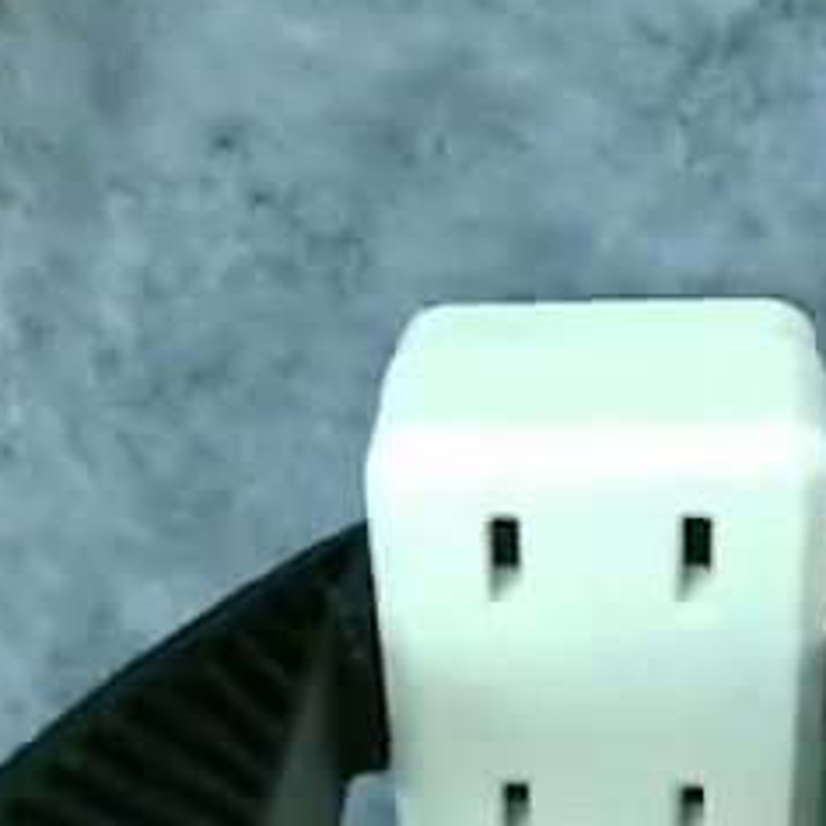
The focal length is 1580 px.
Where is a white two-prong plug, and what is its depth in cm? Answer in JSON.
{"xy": [607, 481], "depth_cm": 10.4}
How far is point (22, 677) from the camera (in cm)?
13.9
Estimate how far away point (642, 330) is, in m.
0.11
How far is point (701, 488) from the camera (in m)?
0.10
